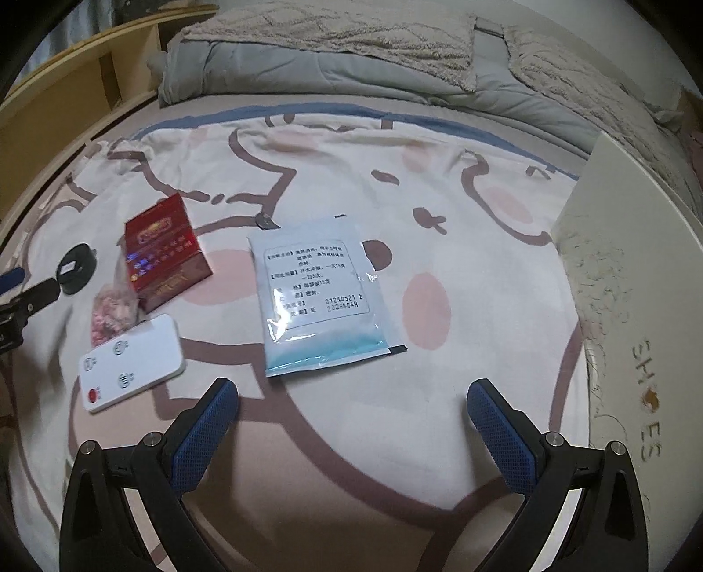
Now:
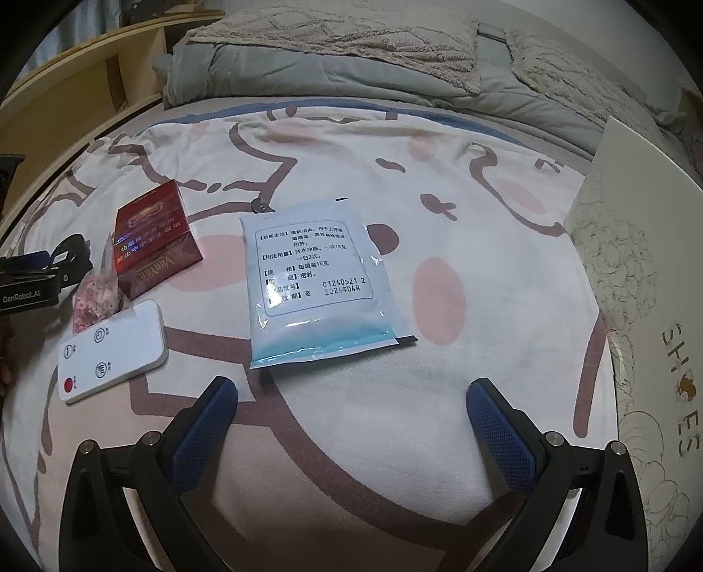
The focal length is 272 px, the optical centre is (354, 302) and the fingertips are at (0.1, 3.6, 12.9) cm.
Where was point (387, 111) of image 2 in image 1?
[383, 118]
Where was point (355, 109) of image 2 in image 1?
[352, 117]
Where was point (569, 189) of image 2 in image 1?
[559, 196]
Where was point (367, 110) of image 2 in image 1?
[364, 118]
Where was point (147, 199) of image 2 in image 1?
[154, 213]
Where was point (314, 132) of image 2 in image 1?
[312, 141]
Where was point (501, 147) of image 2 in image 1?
[494, 154]
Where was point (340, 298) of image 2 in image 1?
[340, 313]
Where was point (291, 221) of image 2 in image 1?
[295, 240]
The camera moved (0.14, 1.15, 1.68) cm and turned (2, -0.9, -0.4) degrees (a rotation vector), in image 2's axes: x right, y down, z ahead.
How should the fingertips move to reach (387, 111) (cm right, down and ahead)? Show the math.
In image 1: (383, 118)
Lens distortion: too large to triangulate
Depth by eye ≈ 23.4 cm
Right of the camera ≈ 3.5 cm
Down from the camera ≈ -20.2 cm
From the fingertips = (right, down, depth) - fingertips = (3.5, -20.2, 23.4) - (0.1, 3.6, 12.9) = (3.4, -23.8, 10.5) cm
Between the fingers? no
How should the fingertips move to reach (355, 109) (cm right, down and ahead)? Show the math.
In image 1: (352, 117)
Lens distortion: too large to triangulate
Depth by eye ≈ 22.4 cm
Right of the camera ≈ 0.2 cm
Down from the camera ≈ -19.5 cm
From the fingertips = (right, down, depth) - fingertips = (0.2, -19.5, 22.4) - (0.1, 3.6, 12.9) = (0.1, -23.1, 9.5) cm
Between the fingers? no
